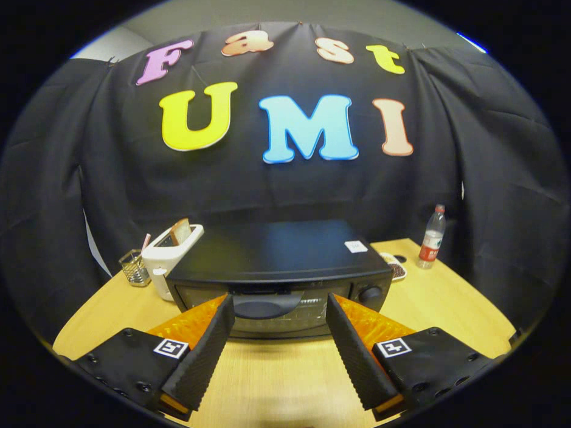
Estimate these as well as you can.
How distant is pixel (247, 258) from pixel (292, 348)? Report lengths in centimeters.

19.6 cm.

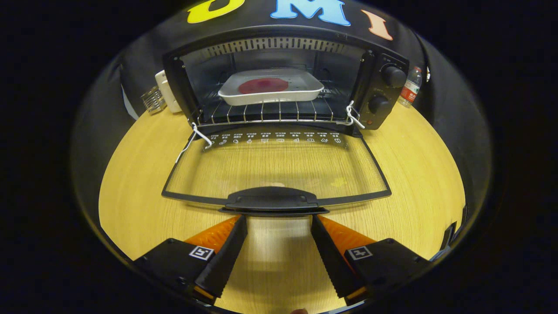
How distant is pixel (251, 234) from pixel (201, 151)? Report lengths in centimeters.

15.8 cm.

